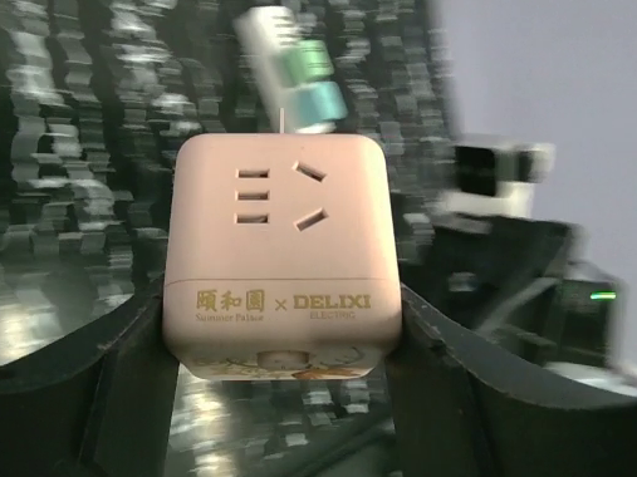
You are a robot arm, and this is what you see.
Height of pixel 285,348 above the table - 13.7 inches
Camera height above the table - 17.1 inches
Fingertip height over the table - 12.5 inches
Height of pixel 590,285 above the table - 11.9 inches
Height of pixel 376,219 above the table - 14.1 inches
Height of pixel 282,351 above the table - 13.6 inches
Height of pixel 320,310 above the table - 14.0 inches
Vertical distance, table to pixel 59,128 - 0.0 inches
